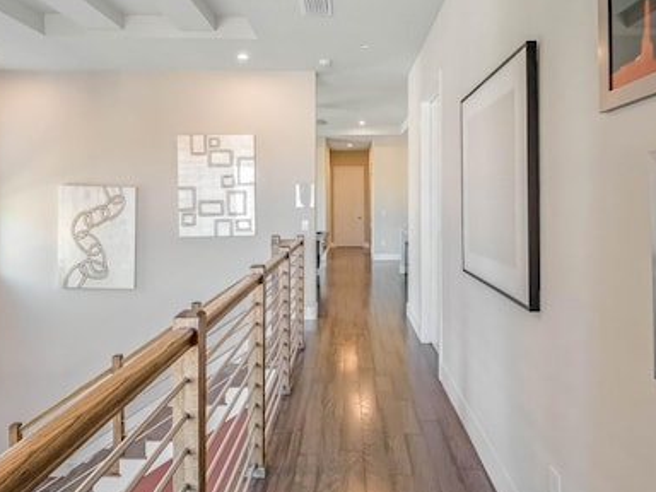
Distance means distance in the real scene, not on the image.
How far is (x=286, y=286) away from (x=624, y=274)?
2.73 metres

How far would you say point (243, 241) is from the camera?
5.36m

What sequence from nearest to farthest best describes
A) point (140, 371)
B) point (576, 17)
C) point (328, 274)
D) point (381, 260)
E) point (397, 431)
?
point (140, 371)
point (576, 17)
point (397, 431)
point (328, 274)
point (381, 260)

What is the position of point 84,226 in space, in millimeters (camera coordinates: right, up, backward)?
(-2556, 235, -5371)

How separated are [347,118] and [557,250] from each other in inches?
268

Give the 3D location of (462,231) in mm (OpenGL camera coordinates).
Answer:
(773, 91, -2747)

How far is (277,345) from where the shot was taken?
3.26 meters

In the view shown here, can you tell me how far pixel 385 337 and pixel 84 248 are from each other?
131 inches

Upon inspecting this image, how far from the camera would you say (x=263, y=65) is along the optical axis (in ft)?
16.0

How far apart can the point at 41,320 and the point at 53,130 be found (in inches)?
79.8

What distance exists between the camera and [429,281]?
14.2 ft

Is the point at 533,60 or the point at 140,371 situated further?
the point at 533,60

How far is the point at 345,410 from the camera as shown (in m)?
3.06

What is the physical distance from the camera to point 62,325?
5515 mm

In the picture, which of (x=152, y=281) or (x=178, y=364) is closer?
(x=178, y=364)

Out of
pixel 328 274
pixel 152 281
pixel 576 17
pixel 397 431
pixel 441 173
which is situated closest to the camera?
pixel 576 17

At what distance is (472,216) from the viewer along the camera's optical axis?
8.06 ft

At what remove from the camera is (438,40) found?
3411 mm

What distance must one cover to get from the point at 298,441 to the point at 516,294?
1.49 meters

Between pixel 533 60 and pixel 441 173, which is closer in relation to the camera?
pixel 533 60

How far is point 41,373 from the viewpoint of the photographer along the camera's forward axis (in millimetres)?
5522

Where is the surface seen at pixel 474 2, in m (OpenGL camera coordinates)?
(0.76, 1.27, -2.40)

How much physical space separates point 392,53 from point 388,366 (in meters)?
2.76
